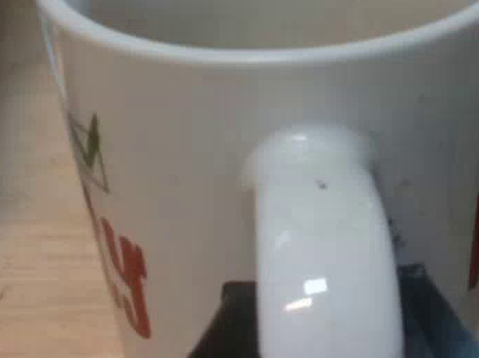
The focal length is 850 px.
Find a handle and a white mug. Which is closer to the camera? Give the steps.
Handle: at (328, 311), depth ≈ 9.1 cm
White mug: at (233, 126), depth ≈ 12.4 cm
Depths: 9.1 < 12.4
Closer to the camera: handle
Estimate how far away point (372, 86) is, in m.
0.125
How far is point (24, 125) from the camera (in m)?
0.371
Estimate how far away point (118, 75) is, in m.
0.127
